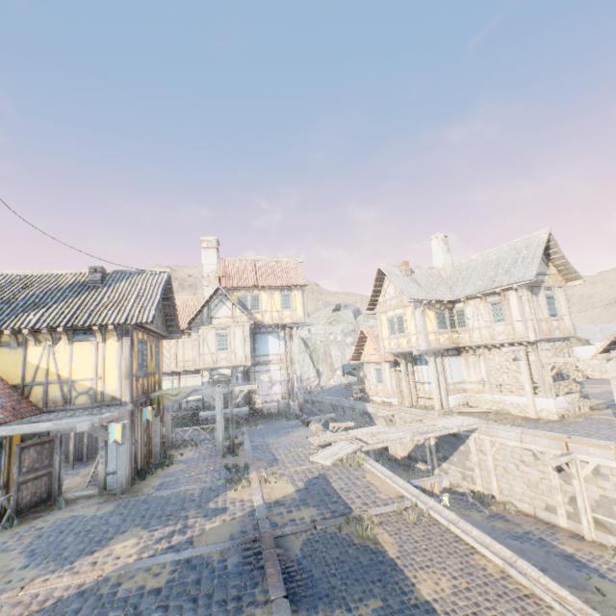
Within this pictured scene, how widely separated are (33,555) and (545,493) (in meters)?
17.3

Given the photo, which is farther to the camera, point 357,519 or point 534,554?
point 534,554

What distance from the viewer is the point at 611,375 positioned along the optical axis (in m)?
13.5

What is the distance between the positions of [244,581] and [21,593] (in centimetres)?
441

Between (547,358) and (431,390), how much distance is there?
23.0 ft

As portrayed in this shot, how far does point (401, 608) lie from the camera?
4918mm

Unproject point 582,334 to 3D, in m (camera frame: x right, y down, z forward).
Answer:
(30.70, 2.96, 34.41)

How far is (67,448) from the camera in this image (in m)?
15.3

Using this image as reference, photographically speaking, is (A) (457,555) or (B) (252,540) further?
(B) (252,540)

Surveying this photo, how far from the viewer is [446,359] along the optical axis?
2014 centimetres

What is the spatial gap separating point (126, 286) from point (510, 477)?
1923cm

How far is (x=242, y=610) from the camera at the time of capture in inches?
201

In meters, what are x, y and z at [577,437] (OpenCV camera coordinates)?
(10.67, 5.14, 12.22)

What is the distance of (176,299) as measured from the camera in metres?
25.6

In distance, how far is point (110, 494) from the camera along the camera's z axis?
420 inches

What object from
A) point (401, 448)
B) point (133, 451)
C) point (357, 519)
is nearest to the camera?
point (357, 519)

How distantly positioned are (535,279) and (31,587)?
73.7ft

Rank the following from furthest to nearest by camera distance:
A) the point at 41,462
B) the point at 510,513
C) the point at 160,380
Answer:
the point at 160,380
the point at 510,513
the point at 41,462

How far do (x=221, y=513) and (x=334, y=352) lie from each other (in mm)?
50248

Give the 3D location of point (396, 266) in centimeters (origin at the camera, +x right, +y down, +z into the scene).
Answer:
(622, -296, 2175)

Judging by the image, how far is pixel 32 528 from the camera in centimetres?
862

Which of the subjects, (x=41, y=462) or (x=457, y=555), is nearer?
(x=457, y=555)

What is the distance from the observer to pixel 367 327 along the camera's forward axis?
26234mm
